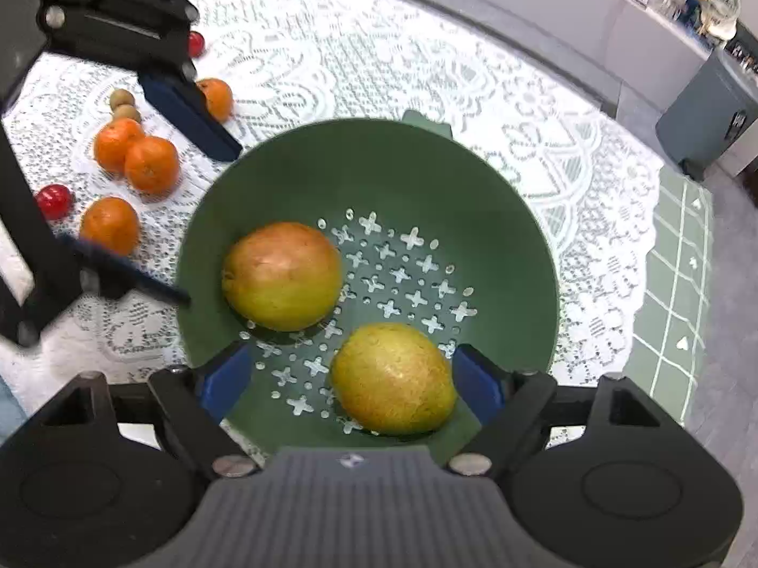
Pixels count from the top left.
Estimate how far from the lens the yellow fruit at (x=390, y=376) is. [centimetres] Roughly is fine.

19 centimetres.

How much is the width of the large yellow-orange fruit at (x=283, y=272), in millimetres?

67 millimetres.

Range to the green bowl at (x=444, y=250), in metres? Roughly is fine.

0.28 metres.

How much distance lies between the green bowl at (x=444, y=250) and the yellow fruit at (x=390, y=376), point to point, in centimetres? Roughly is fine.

12 centimetres.

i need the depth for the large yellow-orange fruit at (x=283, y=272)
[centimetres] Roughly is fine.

21 centimetres.

